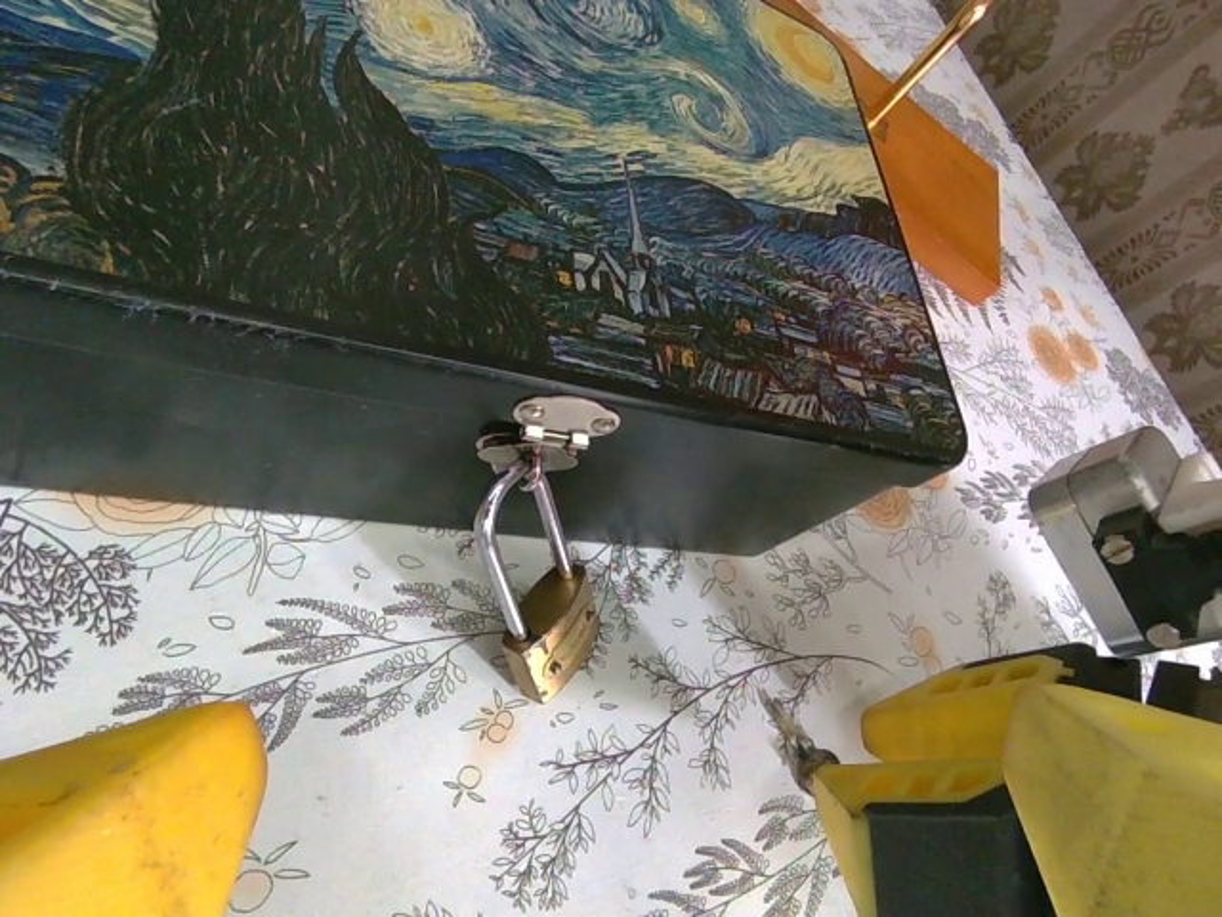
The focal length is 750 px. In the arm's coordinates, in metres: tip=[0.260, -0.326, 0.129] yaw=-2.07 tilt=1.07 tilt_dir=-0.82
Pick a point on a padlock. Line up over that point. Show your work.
Padlock: at (545, 635)
Where the gripper would land: (398, 809)
Error right in the image ≈ 0.024 m
Error up in the image ≈ 0.039 m
Image right, in the arm's axes = (cos(yaw), sin(yaw)) = (cos(-2.07), sin(-2.07)) = (-0.479, -0.878)
Image up, in the arm's axes = (-sin(yaw), cos(yaw)) = (0.878, -0.479)
Move = error right × image right + error up × image up = 0.024 × (-0.479, -0.878) + 0.039 × (0.878, -0.479) = (0.023, -0.040) m
Target = tip + move = (0.260, -0.326) + (0.023, -0.040) = (0.283, -0.366) m
Length of the move = √(0.023² + (-0.040)²) = 0.046 m
Lined up before moving (within 0.02 m)? 0.046 ≥ 0.02, so no
